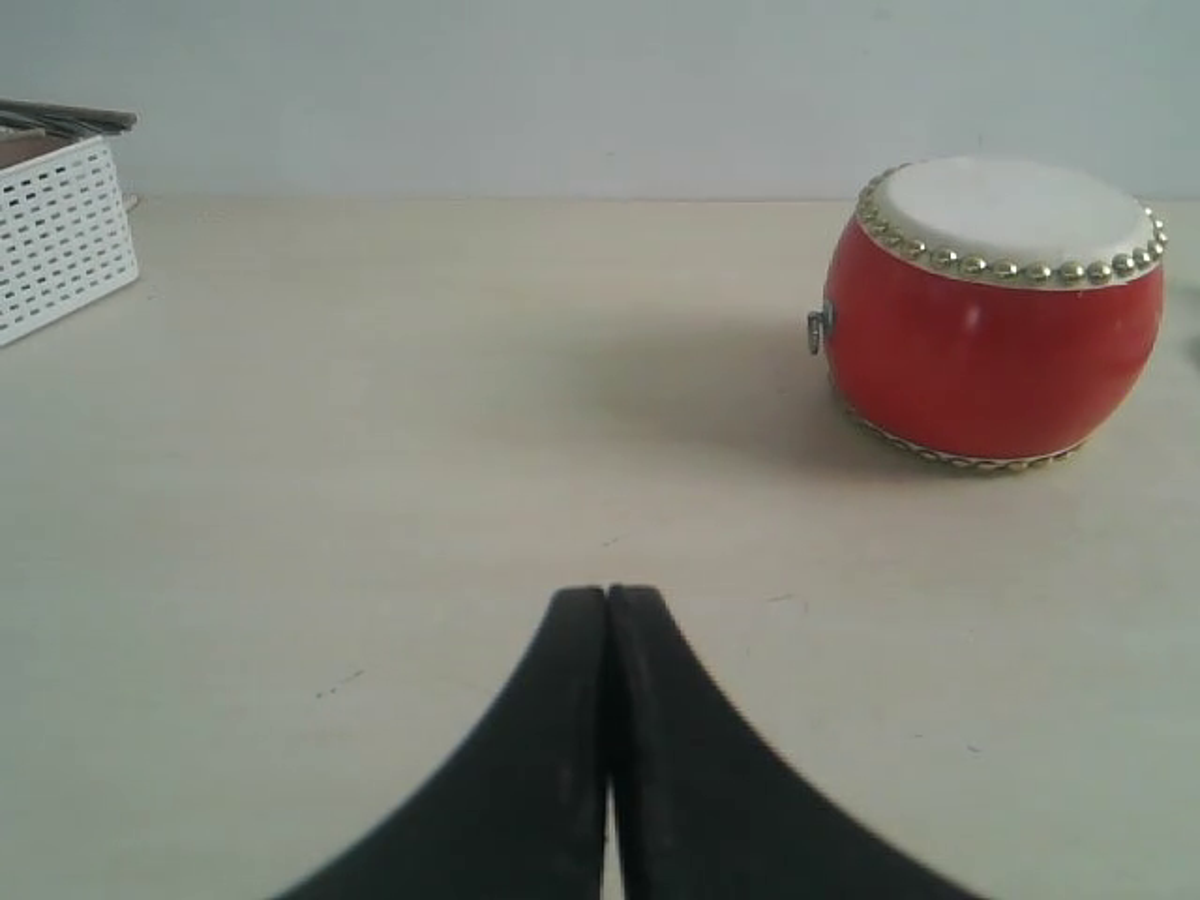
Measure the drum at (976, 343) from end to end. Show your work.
Physical size ~ 14.3 cm
Endpoints: (933, 457), (1044, 165)
Size in pixels = sqrt((1044 - 933)**2 + (457 - 165)**2) = 312 px
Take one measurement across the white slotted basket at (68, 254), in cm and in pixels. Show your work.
Physical size ~ 8.8 cm
Endpoints: (35, 158), (71, 311)
Size in pixels = sqrt((71 - 35)**2 + (311 - 158)**2) = 157 px
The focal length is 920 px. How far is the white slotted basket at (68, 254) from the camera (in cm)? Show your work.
Depth = focal length * physical size / size in pixels = 920 * 8.8 / 157 = 51.6 cm
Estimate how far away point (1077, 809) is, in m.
0.283
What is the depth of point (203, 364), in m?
0.495
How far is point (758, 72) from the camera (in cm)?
61.7
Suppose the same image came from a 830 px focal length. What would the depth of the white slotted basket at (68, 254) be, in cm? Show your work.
Depth = focal length * physical size / size in pixels = 830 * 8.8 / 157 = 46.5 cm
